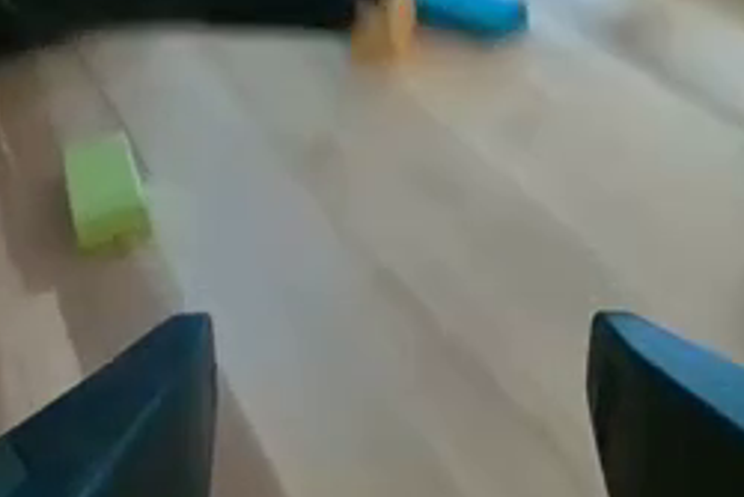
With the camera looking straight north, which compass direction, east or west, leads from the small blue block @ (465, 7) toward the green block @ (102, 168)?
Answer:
west
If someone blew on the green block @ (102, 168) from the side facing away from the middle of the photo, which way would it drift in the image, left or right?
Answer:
right
